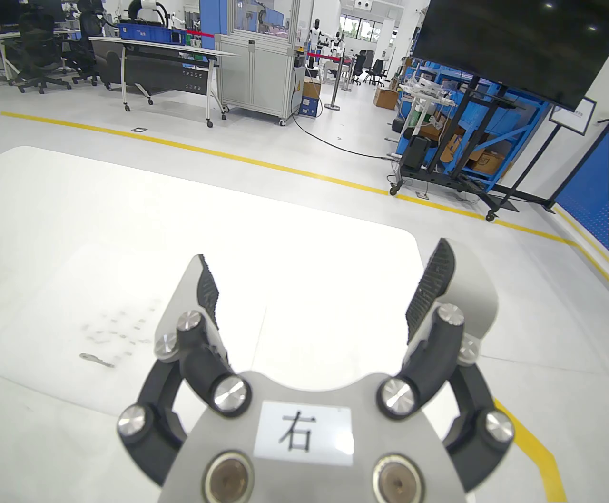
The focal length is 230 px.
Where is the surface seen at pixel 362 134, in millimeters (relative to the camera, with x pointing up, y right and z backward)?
(1551, 787, -3316)

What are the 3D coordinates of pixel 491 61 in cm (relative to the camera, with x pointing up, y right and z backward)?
(125.1, 126.8, -148.3)

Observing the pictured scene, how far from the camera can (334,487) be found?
1.69 inches

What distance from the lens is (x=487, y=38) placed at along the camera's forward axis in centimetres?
140.8

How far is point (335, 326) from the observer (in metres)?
0.317

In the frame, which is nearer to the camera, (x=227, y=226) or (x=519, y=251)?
(x=227, y=226)

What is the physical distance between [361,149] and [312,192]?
135.8cm

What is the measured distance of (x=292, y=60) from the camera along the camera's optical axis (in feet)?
8.565

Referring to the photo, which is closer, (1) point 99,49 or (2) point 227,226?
(2) point 227,226

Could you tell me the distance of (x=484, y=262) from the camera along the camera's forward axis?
1.572 metres

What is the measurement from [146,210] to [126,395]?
31.0 cm

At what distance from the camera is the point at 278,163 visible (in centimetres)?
220.2

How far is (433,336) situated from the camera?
0.235 feet

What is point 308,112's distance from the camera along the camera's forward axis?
140.86 inches

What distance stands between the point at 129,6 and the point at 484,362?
4949 millimetres

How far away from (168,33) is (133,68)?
2.051 feet

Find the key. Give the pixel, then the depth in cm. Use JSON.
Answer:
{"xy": [96, 359], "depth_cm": 23.1}

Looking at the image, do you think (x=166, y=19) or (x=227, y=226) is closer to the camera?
(x=227, y=226)
